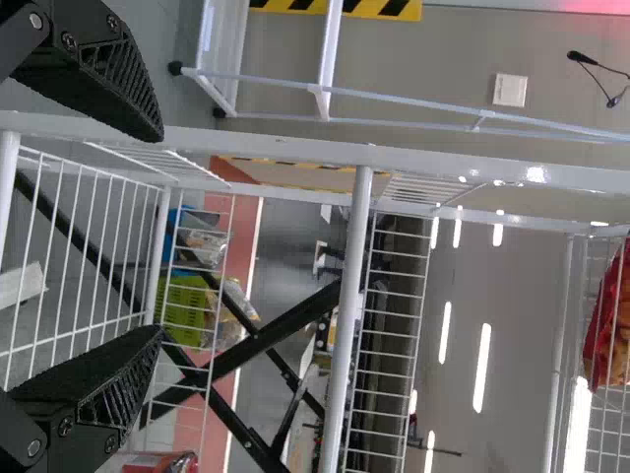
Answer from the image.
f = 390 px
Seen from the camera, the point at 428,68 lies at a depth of 1.53 m.
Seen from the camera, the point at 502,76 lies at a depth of 1.49 m.
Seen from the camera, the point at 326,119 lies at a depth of 1.51 m.
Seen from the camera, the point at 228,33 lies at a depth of 1.53 m.
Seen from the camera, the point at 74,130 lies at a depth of 0.29 m.
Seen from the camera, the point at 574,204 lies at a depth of 1.74 m.
